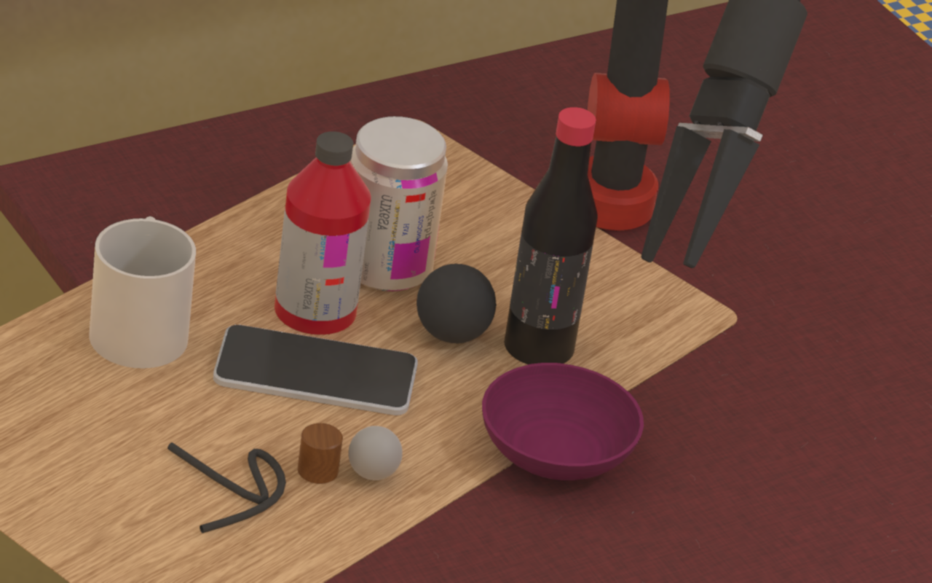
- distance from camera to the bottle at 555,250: 2.78 m.
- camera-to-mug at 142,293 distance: 2.74 m.
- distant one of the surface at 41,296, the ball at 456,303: The surface at 41,296.
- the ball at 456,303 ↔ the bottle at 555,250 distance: 0.10 m.
